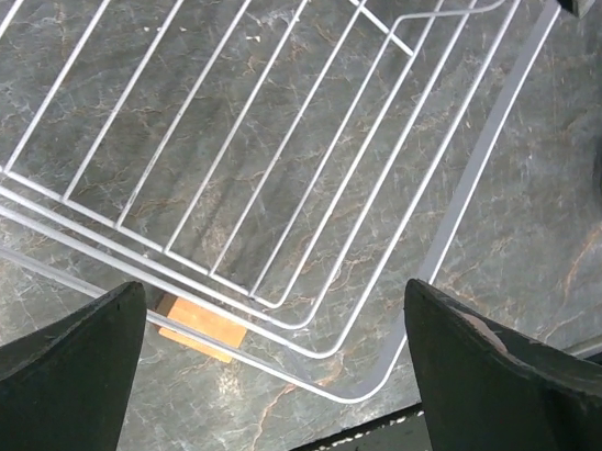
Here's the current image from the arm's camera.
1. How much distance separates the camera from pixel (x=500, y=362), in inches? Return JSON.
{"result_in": 3.4}
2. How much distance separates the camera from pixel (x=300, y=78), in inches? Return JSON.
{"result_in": 12.3}
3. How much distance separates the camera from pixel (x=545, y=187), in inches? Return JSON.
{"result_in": 17.2}
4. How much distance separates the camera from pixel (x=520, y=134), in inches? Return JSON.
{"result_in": 16.3}
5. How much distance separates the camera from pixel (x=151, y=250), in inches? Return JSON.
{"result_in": 11.1}
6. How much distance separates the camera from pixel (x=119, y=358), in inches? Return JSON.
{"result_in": 4.7}
